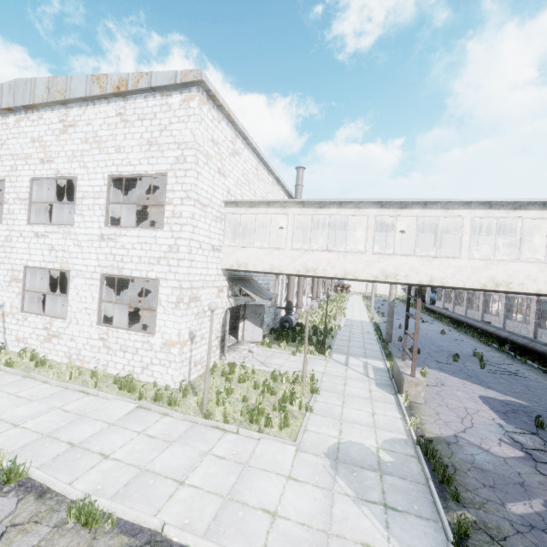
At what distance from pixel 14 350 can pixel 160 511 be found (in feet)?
40.3

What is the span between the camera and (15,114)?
12695 millimetres

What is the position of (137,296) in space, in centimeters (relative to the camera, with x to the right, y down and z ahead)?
(-1092, 181, 2191)

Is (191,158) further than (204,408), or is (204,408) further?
(191,158)

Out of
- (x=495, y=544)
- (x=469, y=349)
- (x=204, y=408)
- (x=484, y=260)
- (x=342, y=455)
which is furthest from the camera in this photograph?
(x=469, y=349)

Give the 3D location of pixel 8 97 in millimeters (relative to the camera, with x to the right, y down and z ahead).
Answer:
(-11992, -7962, 12398)

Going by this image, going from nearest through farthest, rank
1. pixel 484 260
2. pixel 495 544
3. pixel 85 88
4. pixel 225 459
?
1. pixel 495 544
2. pixel 225 459
3. pixel 484 260
4. pixel 85 88

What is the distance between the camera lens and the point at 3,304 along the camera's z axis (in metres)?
12.7

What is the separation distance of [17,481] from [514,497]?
10.4 m

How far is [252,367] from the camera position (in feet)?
39.9

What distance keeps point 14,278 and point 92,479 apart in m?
11.5

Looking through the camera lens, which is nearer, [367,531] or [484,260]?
[367,531]

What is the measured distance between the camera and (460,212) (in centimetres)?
974

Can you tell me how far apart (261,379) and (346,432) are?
439 cm

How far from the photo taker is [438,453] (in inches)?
270

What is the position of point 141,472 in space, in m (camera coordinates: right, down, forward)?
(-2.84, 4.27, 5.88)

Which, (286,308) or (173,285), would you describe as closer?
(173,285)

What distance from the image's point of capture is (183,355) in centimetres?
1017

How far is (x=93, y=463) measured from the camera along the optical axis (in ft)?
19.7

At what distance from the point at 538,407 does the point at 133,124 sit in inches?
767

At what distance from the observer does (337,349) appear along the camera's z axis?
17.2 metres

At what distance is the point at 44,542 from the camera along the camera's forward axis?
429 centimetres

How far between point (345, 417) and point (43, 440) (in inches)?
325
